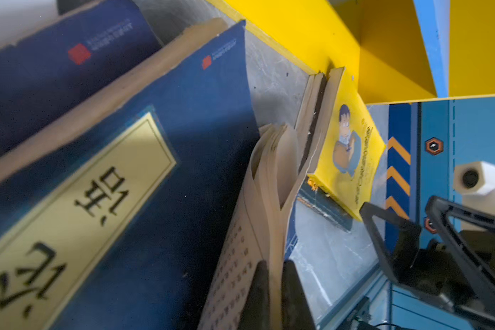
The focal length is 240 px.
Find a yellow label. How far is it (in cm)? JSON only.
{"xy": [3, 304], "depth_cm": 6.8}
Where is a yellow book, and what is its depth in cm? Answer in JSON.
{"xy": [349, 143], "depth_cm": 34.6}
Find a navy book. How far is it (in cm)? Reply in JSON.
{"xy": [82, 252], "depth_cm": 8.4}
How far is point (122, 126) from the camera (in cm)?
9.1
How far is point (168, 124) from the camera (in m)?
0.108
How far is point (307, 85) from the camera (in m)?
0.307
